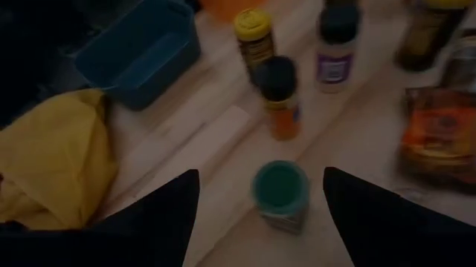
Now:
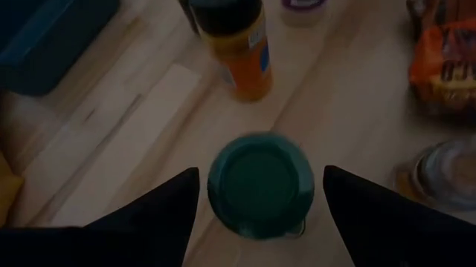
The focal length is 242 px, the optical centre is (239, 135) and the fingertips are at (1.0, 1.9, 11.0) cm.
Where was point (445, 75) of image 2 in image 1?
[425, 146]
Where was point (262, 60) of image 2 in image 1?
[294, 116]
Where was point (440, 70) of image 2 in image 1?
[423, 142]
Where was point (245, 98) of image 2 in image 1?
[280, 137]
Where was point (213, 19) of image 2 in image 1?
[268, 90]
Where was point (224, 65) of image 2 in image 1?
[268, 115]
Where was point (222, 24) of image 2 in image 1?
[273, 94]
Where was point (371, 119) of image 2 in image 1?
[366, 167]
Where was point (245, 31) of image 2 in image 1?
[285, 100]
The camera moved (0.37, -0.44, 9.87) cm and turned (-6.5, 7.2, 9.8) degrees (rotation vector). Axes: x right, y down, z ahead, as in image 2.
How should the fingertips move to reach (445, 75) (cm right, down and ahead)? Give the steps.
Match in image 1: (425, 146)
Lens distortion: small
With the camera's turn undone = (425, 146) rotated by (6.5, -7.2, -9.8) degrees = (379, 92)
Shift in x = 379 − 445 = -66 px
Pixels from centre = 379 − 239 = 140 px
Depth = (focal length × move right − pixels from centre × move ahead) / shift = (242 × 0.37 − 140 × 9.87) / (-66) = (89.54 − 1381.8) / (-66) = -1292.26 / (-66) = 19.6 cm
Right of the camera ≈ 17.0 cm
Down from the camera ≈ -5.0 cm
From the fingertips = (right, down, depth) − fingertips = (17.0, -5.0, 19.6) − (1.0, 1.9, 11.0) = (16.0, -6.9, 8.6) cm
Is that point where the fingertips would close? no
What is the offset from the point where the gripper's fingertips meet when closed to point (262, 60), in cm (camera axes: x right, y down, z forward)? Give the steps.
Match in image 1: (294, 116)
Lens distortion: small
With the camera's turn undone = (294, 116) rotated by (6.5, -7.2, -9.8) degrees = (257, 82)
Shift in y = 82 − 60 = 22 px
Pixels from centre = 82 − 135 = -53 px
Depth = (focal length × move down − pixels from centre × move ahead) / shift = (242 × (-0.44) − (-53) × 9.87) / 22 = (-106.48 − (-523.11)) / 22 = 416.63 / 22 = 18.9 cm
Right of the camera = (x − centre x) × depth / focal length = (262 − 239) × 18.9 / 242 = 1.8 cm
Down from the camera = (y − centre y) × depth / focal length = (60 − 135) × 18.9 / 242 = -5.9 cm
From the fingertips = (right, down, depth) − fingertips = (1.8, -5.9, 18.9) − (1.0, 1.9, 11.0) = (0.8, -7.8, 7.9) cm
Is that point where the fingertips would close? no
